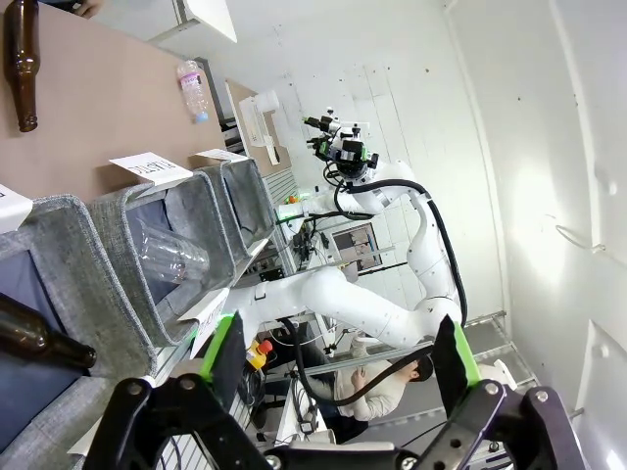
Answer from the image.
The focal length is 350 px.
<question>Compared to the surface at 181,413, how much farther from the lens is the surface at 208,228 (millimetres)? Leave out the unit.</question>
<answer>609</answer>
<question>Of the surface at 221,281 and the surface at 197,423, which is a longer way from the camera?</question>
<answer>surface at 221,281</answer>
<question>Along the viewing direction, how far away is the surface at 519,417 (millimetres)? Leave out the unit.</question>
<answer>84</answer>
